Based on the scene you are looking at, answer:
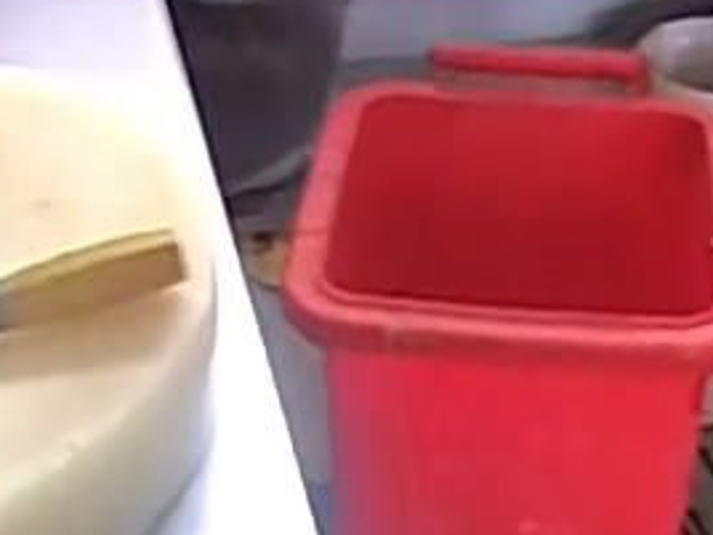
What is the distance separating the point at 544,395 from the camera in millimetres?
1401

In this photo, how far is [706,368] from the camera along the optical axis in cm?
133.4

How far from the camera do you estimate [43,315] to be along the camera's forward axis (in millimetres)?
769

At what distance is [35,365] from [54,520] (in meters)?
0.084

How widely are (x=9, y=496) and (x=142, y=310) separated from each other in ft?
0.393

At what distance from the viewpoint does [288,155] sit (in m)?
2.271

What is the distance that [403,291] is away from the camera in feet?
4.544

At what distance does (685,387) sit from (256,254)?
0.999 metres

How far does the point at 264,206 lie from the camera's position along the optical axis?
7.332 feet

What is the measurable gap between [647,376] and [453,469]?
0.671 feet

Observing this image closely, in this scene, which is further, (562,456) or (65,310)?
(562,456)

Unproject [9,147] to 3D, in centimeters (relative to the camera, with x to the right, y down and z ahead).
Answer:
(-18.5, -6.4, 91.2)

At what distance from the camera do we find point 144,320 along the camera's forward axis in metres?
0.777

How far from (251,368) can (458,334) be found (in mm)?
530

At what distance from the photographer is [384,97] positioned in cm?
155.1

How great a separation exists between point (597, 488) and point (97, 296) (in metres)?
0.815

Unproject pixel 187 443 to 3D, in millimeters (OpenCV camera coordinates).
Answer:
(-74, 77, 756)

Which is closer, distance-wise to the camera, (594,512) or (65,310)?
(65,310)

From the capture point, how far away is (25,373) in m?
0.763

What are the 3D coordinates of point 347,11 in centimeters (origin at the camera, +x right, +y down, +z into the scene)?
(-1.2, -33.7, 223.5)
